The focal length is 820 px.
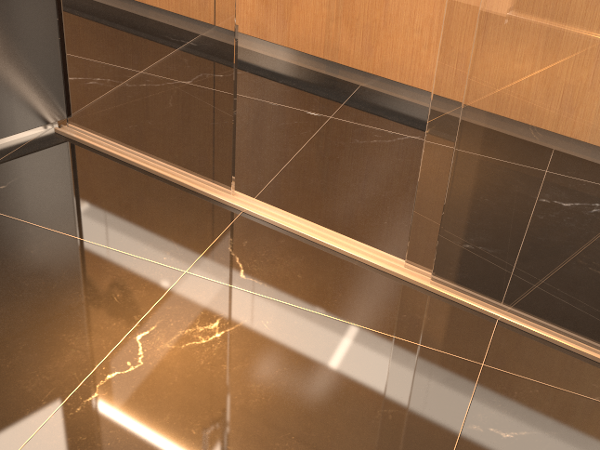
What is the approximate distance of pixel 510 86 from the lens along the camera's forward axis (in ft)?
7.42

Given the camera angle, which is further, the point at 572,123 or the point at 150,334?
the point at 150,334

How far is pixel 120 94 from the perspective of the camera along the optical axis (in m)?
3.23

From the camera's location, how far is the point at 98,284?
2656 mm

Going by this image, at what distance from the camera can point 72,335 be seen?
2.45 m

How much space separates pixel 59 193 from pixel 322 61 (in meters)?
1.64

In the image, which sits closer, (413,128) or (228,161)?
(228,161)

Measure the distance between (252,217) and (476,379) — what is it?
1.06m

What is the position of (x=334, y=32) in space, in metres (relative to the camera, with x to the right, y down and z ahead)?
(0.17, -0.94, 3.99)

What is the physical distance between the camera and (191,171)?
319 centimetres

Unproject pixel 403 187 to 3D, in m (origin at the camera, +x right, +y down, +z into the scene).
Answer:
(0.42, -0.15, 3.29)

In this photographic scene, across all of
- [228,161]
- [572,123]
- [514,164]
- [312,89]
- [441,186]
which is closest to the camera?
[572,123]

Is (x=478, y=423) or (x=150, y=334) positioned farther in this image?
(x=150, y=334)

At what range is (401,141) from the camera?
3.62 metres

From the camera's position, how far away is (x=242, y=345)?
2457 millimetres

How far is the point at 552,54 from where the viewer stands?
7.07 feet

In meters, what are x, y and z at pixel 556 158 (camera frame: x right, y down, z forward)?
(0.72, -0.19, 2.28)

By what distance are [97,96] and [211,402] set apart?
155cm

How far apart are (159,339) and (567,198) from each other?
1.25 m

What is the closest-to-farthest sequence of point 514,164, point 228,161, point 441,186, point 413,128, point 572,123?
point 572,123
point 514,164
point 441,186
point 228,161
point 413,128

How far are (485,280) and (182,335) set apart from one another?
3.14 feet

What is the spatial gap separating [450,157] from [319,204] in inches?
29.7

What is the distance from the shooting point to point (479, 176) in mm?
2445
